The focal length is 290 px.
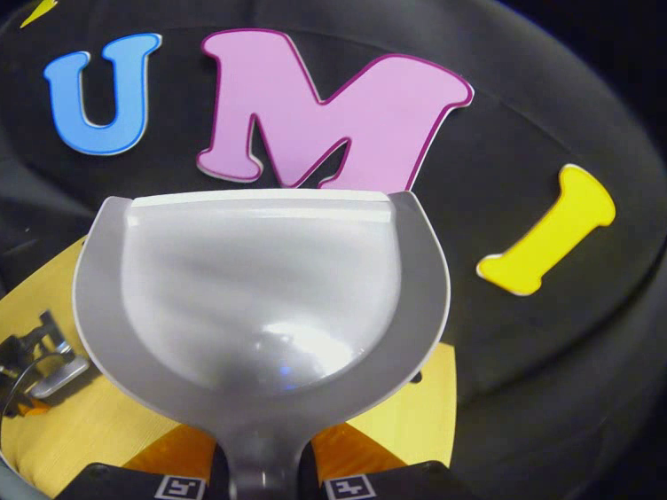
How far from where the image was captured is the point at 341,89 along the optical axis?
0.30 meters

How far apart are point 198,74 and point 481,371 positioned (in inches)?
36.55

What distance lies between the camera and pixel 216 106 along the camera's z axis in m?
0.33

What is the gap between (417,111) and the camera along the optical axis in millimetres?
304

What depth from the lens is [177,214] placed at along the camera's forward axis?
0.492 feet

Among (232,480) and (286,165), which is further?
(286,165)

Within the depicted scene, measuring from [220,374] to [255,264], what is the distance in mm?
72

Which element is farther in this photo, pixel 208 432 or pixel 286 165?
pixel 286 165

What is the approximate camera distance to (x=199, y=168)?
1.348 ft

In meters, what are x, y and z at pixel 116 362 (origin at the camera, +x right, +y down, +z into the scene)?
(-0.093, 0.055, 0.088)

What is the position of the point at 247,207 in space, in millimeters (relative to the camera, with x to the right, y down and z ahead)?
(-49, -29, 159)

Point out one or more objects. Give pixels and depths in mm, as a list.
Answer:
- desktop [90,425]: 249 mm
- grey dustpan [259,292]: 151 mm

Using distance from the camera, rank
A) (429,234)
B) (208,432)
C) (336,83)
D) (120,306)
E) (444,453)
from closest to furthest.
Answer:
(208,432)
(120,306)
(429,234)
(336,83)
(444,453)

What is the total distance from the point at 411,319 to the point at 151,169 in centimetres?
51.5

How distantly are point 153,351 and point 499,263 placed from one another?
508mm

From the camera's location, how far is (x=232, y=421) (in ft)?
0.31

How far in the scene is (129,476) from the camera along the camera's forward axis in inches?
1.58

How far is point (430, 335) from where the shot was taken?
12.7 centimetres
